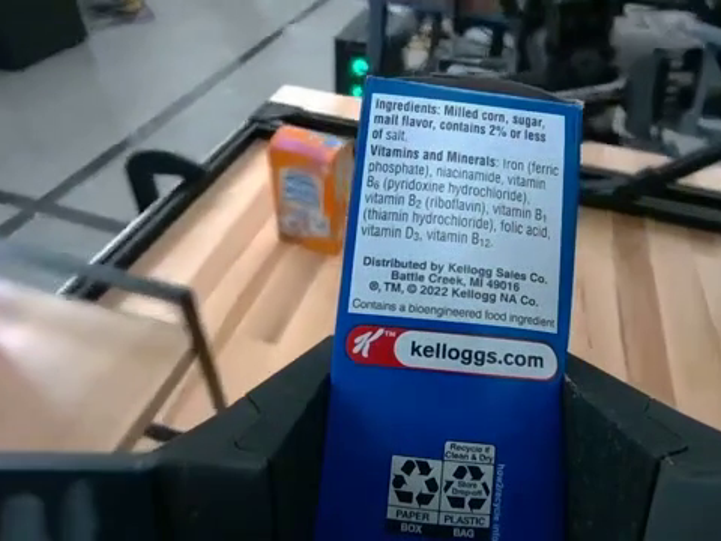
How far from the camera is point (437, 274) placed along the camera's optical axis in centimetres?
8.5

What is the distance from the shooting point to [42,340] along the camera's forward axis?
0.263 meters

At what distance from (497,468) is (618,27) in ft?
1.481

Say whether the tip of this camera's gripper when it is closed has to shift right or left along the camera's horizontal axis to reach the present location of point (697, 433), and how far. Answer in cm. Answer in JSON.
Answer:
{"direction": "right", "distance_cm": 2.7}

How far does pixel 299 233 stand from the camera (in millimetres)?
536

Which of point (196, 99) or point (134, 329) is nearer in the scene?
point (134, 329)

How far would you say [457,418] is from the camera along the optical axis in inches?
3.21

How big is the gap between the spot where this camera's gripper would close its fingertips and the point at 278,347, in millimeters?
355

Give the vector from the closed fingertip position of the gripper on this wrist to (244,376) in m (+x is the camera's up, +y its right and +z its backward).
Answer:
(-0.071, -0.117, -0.316)

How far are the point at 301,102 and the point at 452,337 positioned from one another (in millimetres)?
766

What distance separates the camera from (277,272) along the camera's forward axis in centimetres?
51.9

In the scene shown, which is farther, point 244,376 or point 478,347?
point 244,376

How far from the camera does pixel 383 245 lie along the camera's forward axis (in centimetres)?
8.6

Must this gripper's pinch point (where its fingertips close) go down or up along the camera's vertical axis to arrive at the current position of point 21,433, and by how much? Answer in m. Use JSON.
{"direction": "down", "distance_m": 0.053}

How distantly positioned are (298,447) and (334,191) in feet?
1.391

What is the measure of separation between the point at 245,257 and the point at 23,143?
2.343m

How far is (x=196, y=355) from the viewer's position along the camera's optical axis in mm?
270

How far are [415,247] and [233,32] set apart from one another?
3902 millimetres

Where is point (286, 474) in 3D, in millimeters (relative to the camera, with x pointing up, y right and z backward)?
(-27, -10, -65)

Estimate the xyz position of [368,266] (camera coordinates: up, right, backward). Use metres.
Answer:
(0.001, 0.002, -0.086)

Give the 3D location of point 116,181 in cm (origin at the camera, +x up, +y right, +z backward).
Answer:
(37.9, -103.2, -213.4)

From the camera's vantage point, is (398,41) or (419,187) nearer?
(419,187)

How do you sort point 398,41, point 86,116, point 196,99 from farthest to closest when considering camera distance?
point 196,99, point 86,116, point 398,41

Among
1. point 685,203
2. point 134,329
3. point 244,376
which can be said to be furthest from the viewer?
point 685,203

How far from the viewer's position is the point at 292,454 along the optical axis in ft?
0.220

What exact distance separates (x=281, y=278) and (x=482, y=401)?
44.2 centimetres

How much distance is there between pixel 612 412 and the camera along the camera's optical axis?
0.220ft
